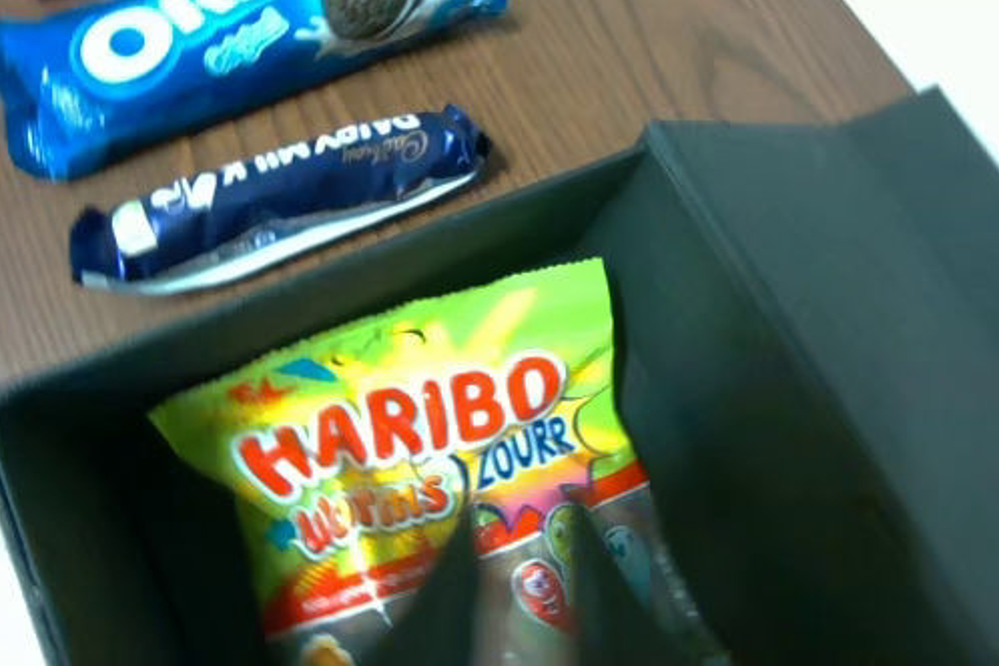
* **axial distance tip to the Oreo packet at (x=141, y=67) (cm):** 15
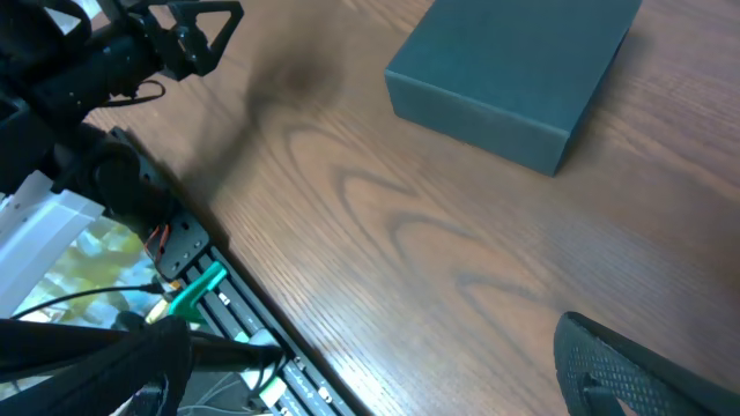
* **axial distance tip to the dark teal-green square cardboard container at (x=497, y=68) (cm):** 33
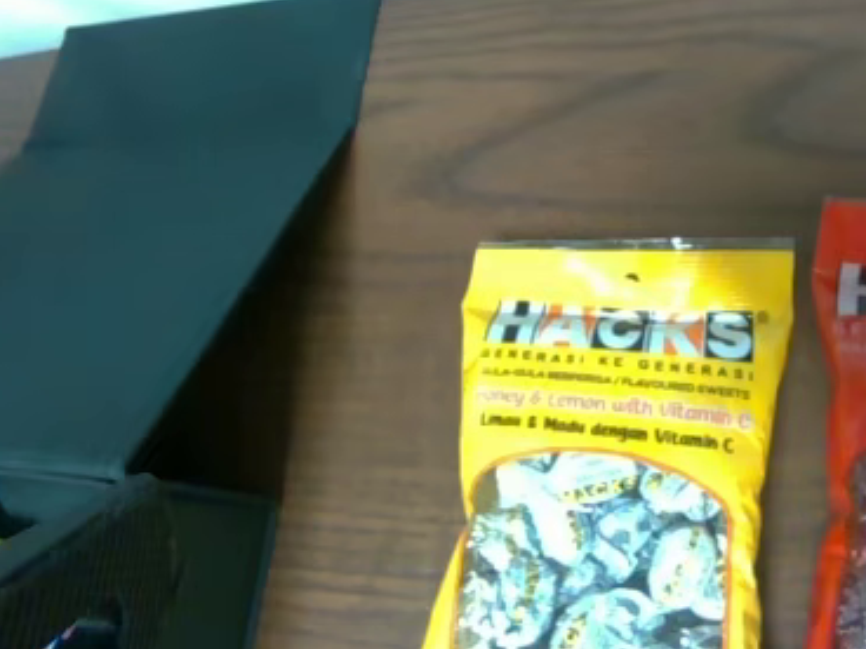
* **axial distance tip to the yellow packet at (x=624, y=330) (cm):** 15
